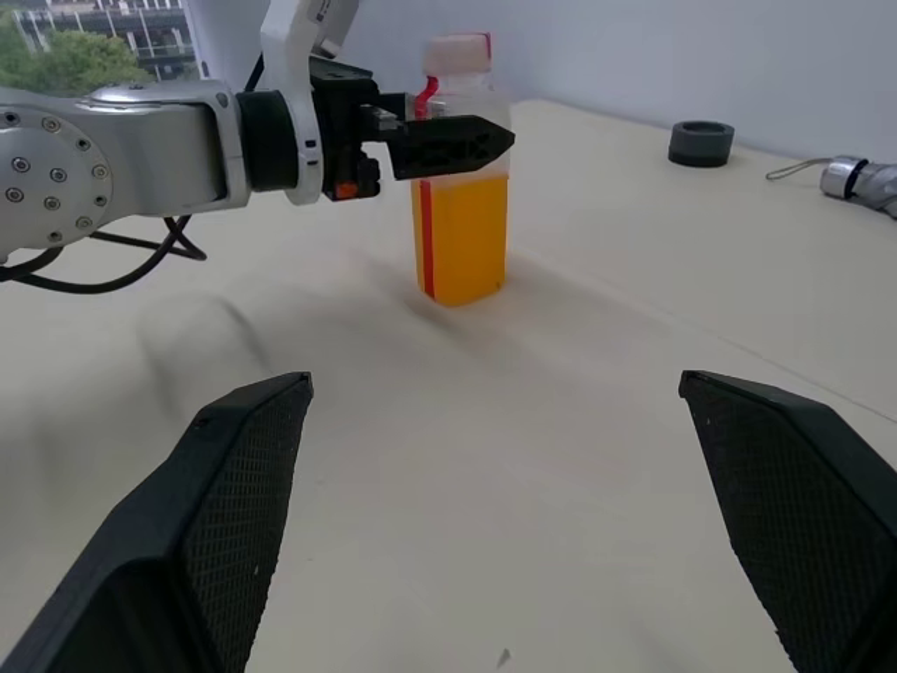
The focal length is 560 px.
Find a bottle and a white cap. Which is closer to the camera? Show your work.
Bottle: pixel (459, 209), depth ~ 34.4 cm
White cap: pixel (453, 55), depth ~ 30.3 cm
Compare the depths: 30.3 < 34.4
Closer to the camera: white cap
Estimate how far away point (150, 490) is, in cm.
6.4
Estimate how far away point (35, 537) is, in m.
0.232
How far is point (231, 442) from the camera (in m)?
0.071
